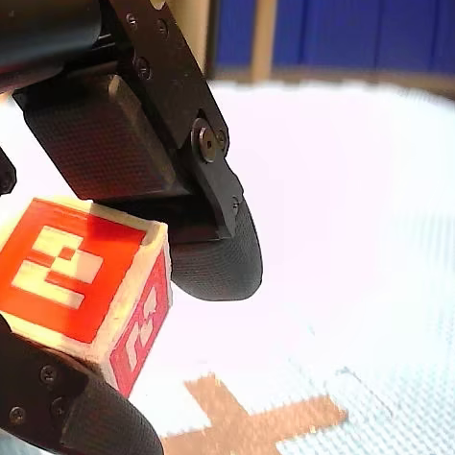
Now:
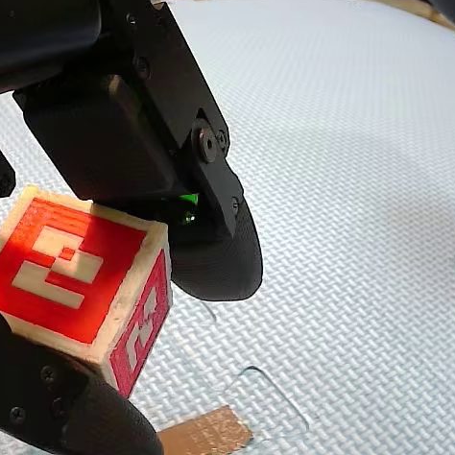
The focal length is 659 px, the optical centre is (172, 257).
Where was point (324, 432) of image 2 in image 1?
[405, 418]
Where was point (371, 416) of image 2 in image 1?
[443, 409]
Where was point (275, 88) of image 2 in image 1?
[358, 167]
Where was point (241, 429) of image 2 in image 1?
[338, 411]
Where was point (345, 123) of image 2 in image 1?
[417, 197]
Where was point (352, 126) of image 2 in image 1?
[424, 200]
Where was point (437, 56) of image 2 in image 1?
out of view
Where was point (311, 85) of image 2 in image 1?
[388, 167]
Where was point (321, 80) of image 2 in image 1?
[396, 163]
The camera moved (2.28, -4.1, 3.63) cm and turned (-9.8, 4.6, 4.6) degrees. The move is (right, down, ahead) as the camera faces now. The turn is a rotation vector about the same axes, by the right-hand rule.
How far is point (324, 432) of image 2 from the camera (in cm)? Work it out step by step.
Same point in image 1: (405, 418)
Lens distortion: too large to triangulate
Depth ≈ 19.6 cm
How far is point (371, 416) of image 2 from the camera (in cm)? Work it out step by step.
Same point in image 1: (443, 409)
Lens distortion: too large to triangulate
Depth ≈ 20.1 cm
